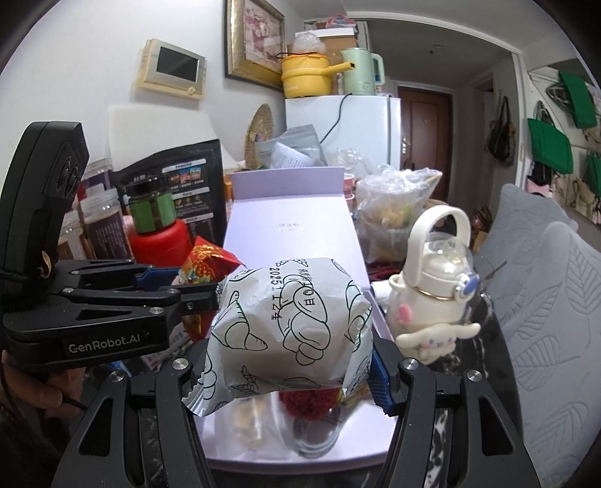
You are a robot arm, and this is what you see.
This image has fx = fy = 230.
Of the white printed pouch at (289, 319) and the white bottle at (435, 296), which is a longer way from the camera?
white bottle

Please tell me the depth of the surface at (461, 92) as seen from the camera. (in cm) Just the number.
205.8

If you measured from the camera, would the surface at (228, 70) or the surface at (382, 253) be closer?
surface at (382, 253)

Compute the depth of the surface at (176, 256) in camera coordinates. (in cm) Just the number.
31.6

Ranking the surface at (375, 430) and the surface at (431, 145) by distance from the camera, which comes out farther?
surface at (431, 145)

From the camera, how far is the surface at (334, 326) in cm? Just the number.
7.7

